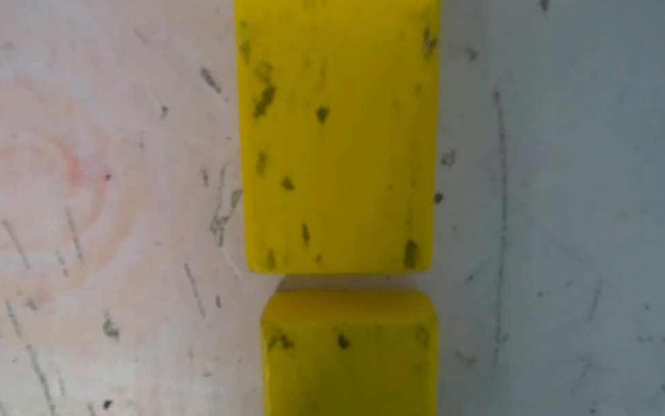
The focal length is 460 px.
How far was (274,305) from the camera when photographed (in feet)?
0.26

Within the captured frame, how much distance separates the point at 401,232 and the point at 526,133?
0.03 metres

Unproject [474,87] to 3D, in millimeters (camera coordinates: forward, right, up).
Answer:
(80, 25, 19)

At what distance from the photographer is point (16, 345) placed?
0.299 feet

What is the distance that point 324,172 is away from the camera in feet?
0.23

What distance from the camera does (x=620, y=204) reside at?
0.276ft

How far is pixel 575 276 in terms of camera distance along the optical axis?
87mm

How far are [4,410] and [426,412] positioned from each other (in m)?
0.09

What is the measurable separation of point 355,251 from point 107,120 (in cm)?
5.0

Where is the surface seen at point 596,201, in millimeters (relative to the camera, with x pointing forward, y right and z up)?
(84, 48, 1)

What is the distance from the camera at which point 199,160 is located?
0.08 m

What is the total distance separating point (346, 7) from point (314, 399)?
56 millimetres

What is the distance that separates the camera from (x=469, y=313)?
8.9cm

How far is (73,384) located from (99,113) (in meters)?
0.05

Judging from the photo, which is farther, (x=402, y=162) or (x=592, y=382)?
(x=592, y=382)

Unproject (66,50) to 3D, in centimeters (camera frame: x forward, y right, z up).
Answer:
(8.1, -4.6, 2.5)

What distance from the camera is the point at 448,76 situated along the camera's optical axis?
3.13 inches

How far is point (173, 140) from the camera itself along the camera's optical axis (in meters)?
0.08

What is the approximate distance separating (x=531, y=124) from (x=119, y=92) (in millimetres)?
73

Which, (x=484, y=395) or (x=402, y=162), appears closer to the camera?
(x=402, y=162)

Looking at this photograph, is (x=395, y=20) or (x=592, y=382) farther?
(x=592, y=382)
